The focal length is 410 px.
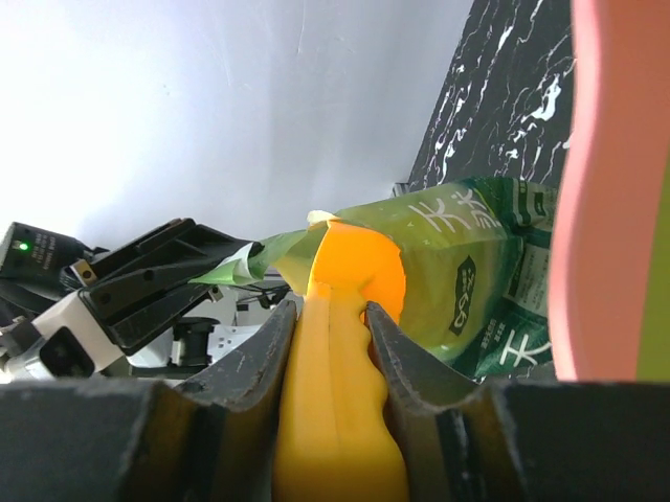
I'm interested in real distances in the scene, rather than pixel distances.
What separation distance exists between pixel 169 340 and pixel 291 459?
59.8 centimetres

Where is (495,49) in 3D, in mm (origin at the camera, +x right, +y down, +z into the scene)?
(180, -236, 466)

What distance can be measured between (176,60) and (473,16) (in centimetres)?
41.7

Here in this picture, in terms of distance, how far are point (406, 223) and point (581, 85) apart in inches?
4.91

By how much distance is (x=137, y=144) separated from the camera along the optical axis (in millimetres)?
694

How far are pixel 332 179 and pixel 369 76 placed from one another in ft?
0.682

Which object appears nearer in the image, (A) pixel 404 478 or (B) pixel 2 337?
(A) pixel 404 478

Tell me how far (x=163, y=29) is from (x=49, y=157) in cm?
32.6

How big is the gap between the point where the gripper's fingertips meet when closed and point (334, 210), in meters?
0.704

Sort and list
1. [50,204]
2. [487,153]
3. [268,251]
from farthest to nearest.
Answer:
1. [50,204]
2. [487,153]
3. [268,251]

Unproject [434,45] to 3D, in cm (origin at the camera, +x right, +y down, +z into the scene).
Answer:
(14.1, -30.9, 59.8)

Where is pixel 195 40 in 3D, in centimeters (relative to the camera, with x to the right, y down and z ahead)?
(-20.3, -30.5, 57.4)

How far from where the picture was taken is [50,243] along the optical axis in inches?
13.31

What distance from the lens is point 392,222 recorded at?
0.833 ft

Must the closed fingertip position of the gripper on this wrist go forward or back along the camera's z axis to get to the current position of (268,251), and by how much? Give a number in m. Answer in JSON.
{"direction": "forward", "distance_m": 0.119}

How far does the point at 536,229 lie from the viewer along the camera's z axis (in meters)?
0.284

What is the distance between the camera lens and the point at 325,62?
61.1 centimetres

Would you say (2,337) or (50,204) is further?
(50,204)

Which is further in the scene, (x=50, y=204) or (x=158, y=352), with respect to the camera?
(x=50, y=204)

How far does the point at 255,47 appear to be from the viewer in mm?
587

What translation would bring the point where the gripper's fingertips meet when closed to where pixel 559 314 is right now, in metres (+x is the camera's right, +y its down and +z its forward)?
(0.085, 0.003, 0.005)

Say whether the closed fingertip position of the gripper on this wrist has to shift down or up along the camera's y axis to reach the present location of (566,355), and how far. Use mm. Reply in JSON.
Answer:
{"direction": "down", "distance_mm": 19}

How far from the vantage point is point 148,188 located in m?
0.768

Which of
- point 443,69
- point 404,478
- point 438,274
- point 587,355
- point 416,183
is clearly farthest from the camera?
point 416,183

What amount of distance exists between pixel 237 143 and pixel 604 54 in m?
0.642

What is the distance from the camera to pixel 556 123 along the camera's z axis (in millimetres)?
364

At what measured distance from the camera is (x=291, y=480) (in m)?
0.072
